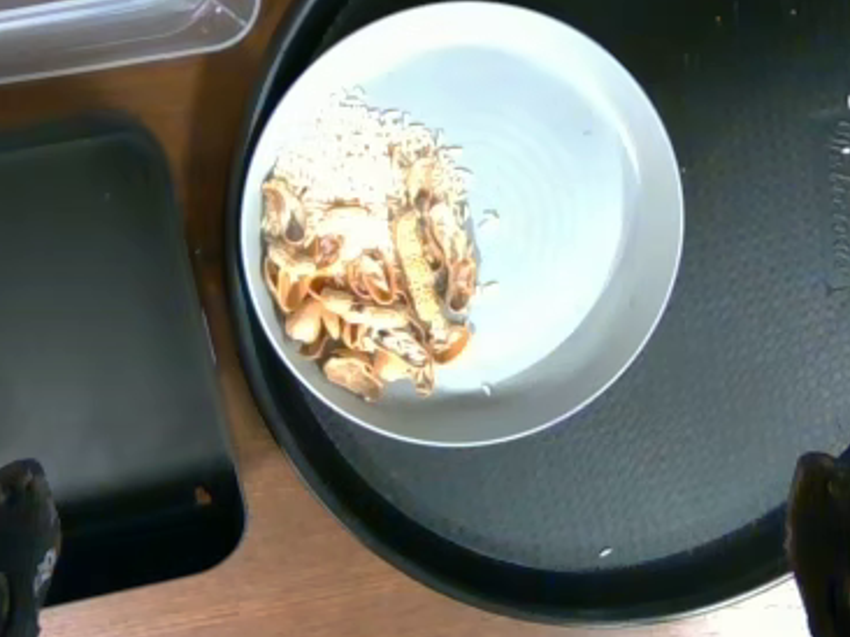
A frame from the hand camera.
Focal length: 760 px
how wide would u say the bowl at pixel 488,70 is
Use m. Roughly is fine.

0.19

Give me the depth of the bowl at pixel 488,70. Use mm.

321

